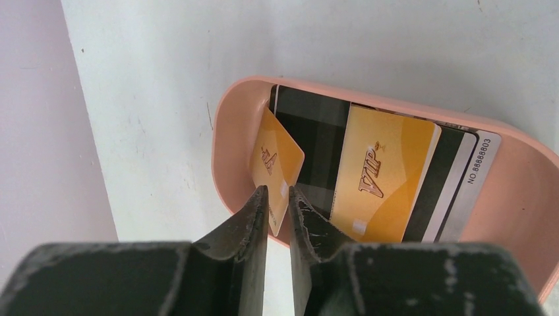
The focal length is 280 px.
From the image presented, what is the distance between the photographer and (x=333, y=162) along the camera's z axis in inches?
6.71

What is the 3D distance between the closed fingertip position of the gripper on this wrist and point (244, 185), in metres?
0.061

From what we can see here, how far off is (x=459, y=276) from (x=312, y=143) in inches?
5.80

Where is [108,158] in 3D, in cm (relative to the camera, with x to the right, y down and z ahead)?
(-23.7, 0.0, 38.7)

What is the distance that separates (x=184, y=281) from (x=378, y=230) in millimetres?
149

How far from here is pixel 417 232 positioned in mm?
154

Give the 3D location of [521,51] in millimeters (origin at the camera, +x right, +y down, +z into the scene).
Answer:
(113, -51, 132)

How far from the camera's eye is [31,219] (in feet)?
1.272

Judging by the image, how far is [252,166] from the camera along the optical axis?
0.203m

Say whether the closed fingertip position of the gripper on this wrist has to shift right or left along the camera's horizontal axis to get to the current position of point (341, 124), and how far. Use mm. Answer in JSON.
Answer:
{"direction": "right", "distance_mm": 36}

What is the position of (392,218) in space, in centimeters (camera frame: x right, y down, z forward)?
(6.2, 3.3, 15.7)

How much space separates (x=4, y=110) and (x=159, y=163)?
0.780ft

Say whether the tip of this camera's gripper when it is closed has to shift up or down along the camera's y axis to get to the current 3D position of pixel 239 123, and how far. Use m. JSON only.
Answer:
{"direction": "up", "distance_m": 0.042}

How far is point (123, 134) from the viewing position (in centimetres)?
35.0

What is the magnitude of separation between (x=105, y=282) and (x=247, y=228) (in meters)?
0.059

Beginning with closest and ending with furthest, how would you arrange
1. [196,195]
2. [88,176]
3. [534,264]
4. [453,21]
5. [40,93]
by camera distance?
1. [534,264]
2. [453,21]
3. [196,195]
4. [40,93]
5. [88,176]

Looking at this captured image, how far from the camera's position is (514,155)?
0.131 meters

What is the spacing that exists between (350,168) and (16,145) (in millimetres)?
447

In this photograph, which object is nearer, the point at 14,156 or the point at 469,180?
the point at 469,180

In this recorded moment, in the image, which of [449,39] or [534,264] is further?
[449,39]

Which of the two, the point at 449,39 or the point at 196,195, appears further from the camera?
the point at 196,195

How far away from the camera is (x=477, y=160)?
0.133 m

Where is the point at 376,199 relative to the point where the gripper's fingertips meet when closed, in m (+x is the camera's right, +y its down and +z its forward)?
(0.055, 0.005, 0.010)

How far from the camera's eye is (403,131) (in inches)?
5.66

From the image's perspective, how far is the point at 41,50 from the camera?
39.7cm

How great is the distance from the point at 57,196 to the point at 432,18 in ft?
1.648

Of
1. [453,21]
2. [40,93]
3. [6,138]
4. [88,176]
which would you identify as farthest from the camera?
[88,176]
